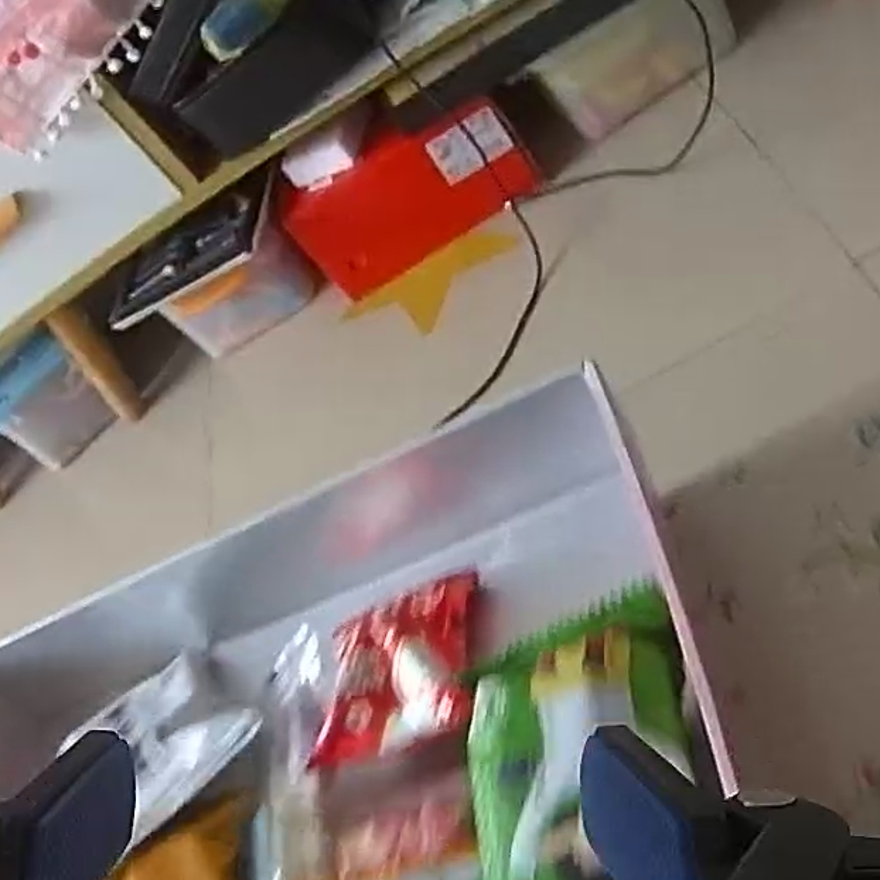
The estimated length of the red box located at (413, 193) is 22.5 centimetres.
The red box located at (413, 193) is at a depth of 94.1 centimetres.
